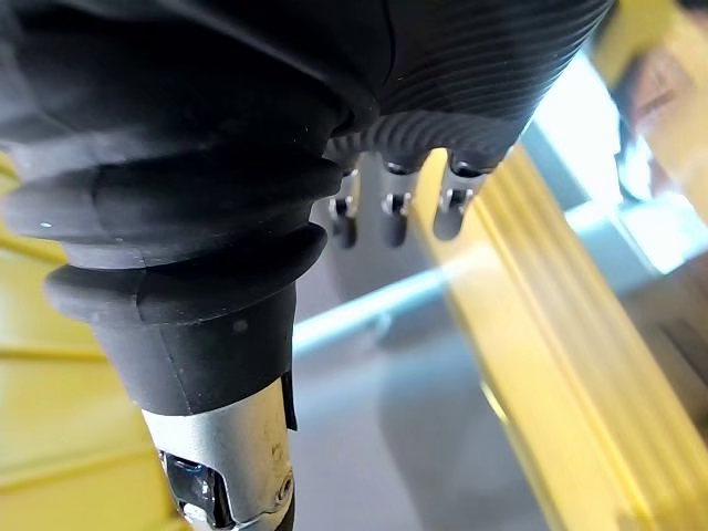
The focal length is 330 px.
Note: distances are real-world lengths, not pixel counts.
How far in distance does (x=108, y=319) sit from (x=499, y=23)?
9.2cm

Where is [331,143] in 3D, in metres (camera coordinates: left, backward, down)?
(0.004, -0.096, -0.039)

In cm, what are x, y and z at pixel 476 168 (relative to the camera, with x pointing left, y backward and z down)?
(-5.3, -13.5, -4.4)

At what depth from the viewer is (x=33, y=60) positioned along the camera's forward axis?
0.117 ft

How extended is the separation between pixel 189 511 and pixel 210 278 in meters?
0.08

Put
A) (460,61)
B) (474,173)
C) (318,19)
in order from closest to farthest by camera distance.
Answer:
(318,19) < (460,61) < (474,173)

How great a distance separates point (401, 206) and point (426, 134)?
0.276 ft

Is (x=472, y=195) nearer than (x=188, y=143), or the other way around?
(x=188, y=143)

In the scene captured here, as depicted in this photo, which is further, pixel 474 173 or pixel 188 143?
pixel 474 173

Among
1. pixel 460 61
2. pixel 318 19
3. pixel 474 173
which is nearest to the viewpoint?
pixel 318 19

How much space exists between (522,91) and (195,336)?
0.10 meters

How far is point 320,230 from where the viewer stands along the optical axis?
0.275ft

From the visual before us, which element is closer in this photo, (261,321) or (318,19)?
(318,19)

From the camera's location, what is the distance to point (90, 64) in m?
0.04

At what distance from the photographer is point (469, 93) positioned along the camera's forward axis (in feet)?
0.26

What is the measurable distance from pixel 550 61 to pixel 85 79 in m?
0.09

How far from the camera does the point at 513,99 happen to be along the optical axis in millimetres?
85

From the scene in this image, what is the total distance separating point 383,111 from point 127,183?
59mm

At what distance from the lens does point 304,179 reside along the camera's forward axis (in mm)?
63

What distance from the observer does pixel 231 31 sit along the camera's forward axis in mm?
41

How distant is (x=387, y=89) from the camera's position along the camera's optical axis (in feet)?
0.23

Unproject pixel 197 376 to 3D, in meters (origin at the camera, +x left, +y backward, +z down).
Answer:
(0.034, -0.076, 0.022)

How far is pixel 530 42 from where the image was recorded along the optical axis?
0.222ft
